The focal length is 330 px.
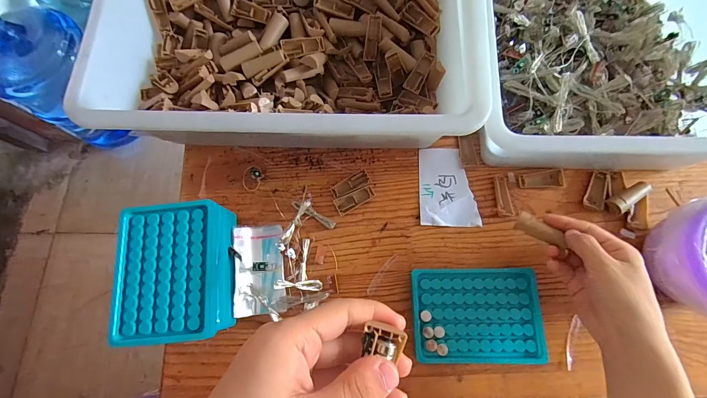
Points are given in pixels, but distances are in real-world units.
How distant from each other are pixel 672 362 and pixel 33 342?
1.29 meters

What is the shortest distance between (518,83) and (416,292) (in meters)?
0.26

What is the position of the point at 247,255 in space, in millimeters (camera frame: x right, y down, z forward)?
(-123, 66, 385)

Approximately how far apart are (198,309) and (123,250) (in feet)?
0.32

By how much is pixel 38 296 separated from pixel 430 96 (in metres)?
1.15

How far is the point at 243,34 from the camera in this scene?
0.40 meters

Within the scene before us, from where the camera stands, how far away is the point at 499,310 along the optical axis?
0.36m

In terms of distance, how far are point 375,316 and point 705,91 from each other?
456 mm

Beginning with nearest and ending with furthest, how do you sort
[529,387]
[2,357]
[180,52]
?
[529,387] → [180,52] → [2,357]

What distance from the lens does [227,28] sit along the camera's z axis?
41.8 centimetres

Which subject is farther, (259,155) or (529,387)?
(259,155)

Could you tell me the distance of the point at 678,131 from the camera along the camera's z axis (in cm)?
36.7

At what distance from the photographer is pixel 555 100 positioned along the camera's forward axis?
357 mm

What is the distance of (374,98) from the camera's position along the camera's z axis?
1.321 ft

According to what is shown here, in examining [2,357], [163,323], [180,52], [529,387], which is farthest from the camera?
[2,357]

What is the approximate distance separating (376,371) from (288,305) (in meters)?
0.24

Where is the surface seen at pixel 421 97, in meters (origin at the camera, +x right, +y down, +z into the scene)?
(0.083, -0.125, 0.406)

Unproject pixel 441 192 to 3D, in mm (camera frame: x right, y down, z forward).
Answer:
(108, -7, 407)

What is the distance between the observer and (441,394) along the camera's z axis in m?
0.35

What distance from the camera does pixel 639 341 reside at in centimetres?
25.4

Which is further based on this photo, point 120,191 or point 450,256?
point 120,191

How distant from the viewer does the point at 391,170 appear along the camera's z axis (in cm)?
41.9

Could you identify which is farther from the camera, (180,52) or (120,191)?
(120,191)
